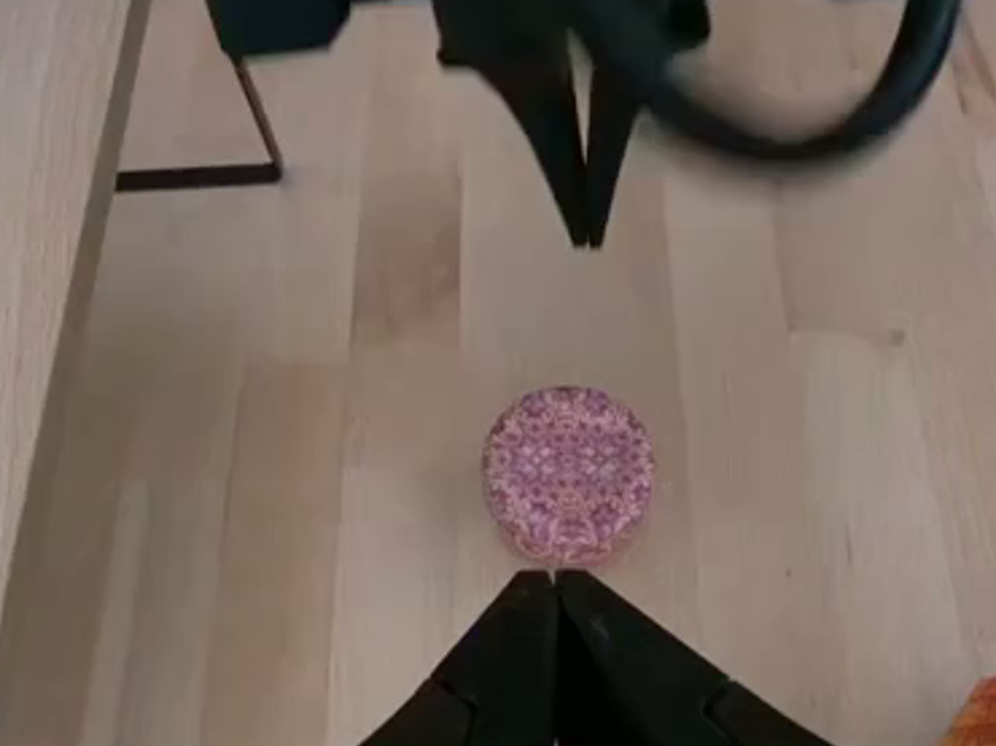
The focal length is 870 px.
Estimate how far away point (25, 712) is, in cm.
33.3
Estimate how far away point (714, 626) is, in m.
0.327
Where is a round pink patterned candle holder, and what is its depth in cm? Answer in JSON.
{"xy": [569, 459], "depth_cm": 31.7}
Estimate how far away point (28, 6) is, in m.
0.268
